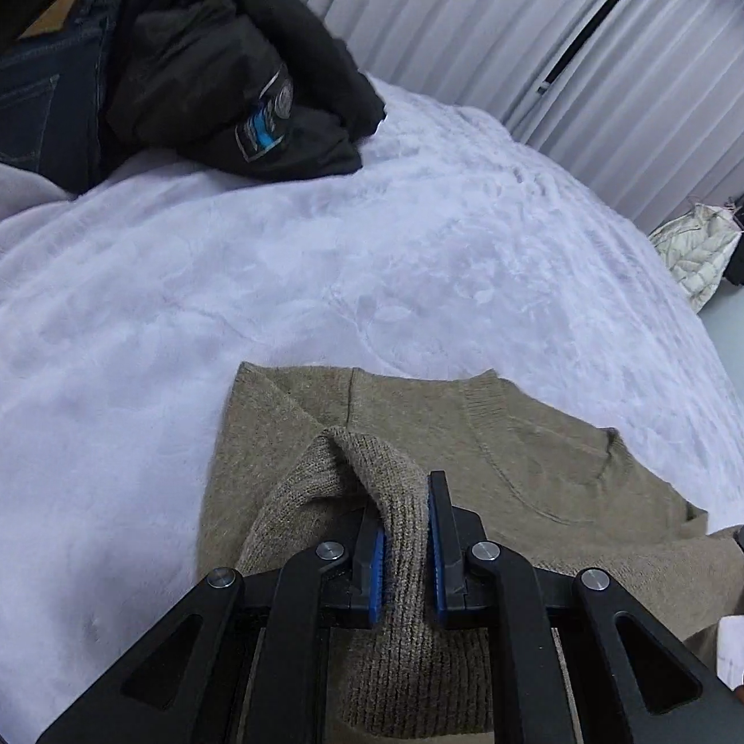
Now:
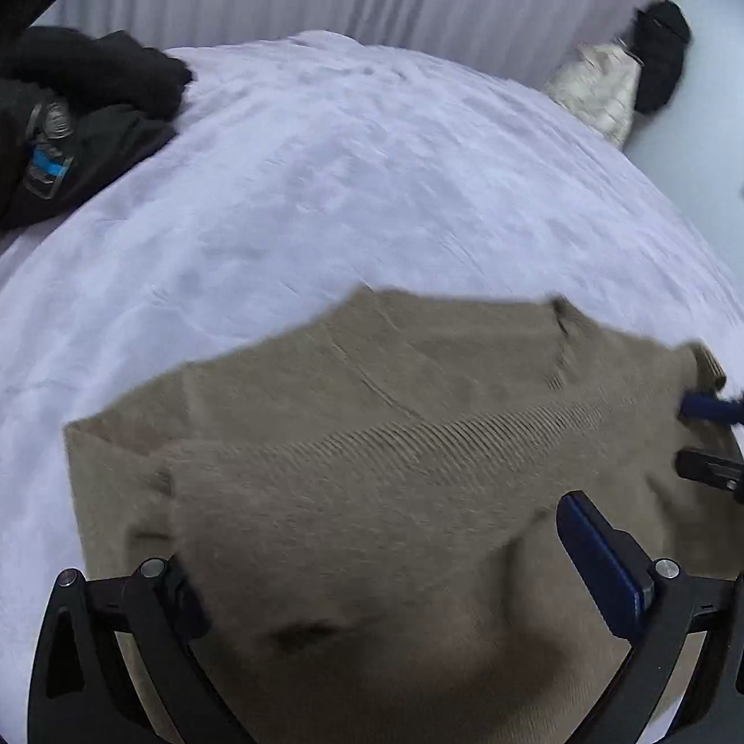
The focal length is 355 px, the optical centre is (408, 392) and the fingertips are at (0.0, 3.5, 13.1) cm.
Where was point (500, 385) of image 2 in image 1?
[558, 477]
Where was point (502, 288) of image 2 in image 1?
[577, 410]
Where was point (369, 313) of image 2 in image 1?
[491, 393]
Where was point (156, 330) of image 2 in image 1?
[334, 331]
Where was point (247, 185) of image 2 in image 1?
[419, 249]
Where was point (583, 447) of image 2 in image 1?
[597, 545]
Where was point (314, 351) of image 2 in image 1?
[450, 403]
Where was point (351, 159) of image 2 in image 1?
[498, 263]
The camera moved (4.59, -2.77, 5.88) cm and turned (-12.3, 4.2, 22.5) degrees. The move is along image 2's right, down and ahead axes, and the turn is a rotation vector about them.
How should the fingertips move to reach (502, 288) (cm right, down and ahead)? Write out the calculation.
In image 1: (577, 410)
Lens distortion: too large to triangulate
Depth ≈ 22.3 cm
Right of the camera ≈ 6.3 cm
Down from the camera ≈ -6.9 cm
Offset = (right, down, depth) - fingertips = (6.3, -6.9, 22.3) - (0.0, 3.5, 13.1) = (6.3, -10.4, 9.2) cm
Between the fingers? no
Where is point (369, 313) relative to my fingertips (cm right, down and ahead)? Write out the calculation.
In image 1: (491, 393)
Lens distortion: small
Without the rotation = (491, 393) rotated by (12.3, -4.2, -22.5) degrees = (446, 290)
Shift in x = 446 - 369 = 77 px
Pixels from centre = 446 - 408 = 38 px
Depth = (focal length · move right - pixels from centre · move ahead) / shift = (355 · 4.59 - 38 · 5.88) / 77 = (1629.45 - 223.44) / 77 = 1406.01 / 77 = 18.3 cm
Right of the camera = (x - centre x) · depth / focal length = (369 - 408) · 18.3 / 355 = -2.0 cm
Down from the camera = (y - centre y) · depth / focal length = (313 - 392) · 18.3 / 355 = -4.1 cm
Offset = (right, down, depth) - fingertips = (-2.0, -4.1, 18.3) - (0.0, 3.5, 13.1) = (-2.0, -7.6, 5.2) cm
Between the fingers? no
